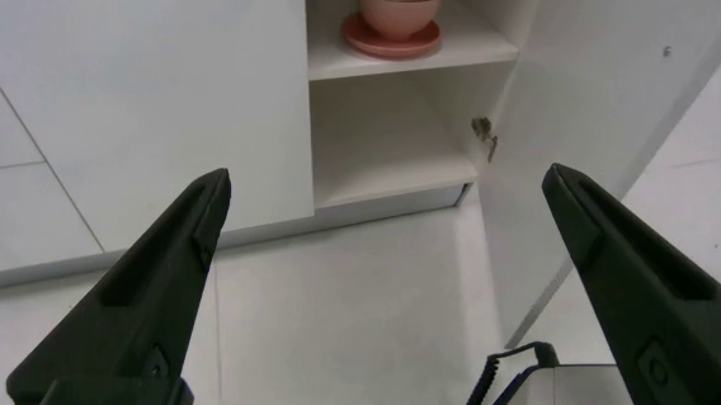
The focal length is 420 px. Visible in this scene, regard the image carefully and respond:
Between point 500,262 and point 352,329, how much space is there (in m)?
0.355

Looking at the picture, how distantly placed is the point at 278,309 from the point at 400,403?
0.917 ft

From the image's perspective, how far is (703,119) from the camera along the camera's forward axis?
1.359 meters

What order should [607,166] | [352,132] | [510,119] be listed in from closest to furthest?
[607,166], [510,119], [352,132]

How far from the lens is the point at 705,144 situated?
1.272m

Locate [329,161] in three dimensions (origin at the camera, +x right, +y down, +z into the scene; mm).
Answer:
(-67, -88, 916)

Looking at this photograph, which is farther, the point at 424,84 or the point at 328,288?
the point at 424,84

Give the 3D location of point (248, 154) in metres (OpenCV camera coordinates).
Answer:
(-0.185, -0.079, 0.690)

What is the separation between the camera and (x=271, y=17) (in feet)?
1.832

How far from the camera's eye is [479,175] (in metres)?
0.908

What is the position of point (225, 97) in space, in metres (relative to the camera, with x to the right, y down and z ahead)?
(-0.197, -0.154, 0.612)

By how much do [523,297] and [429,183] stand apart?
300 mm

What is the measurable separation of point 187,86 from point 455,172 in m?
0.567

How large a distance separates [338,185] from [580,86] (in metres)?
0.469

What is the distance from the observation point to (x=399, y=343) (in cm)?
76.6

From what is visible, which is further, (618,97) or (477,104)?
(477,104)

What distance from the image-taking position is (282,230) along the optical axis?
0.899m

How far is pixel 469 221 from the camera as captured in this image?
0.965 m

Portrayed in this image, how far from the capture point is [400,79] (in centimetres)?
112.8

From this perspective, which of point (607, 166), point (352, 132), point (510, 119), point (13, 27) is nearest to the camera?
point (13, 27)

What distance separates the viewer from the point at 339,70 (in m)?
0.652

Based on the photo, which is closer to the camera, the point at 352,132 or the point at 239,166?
the point at 239,166

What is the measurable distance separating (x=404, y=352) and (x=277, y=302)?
0.257m
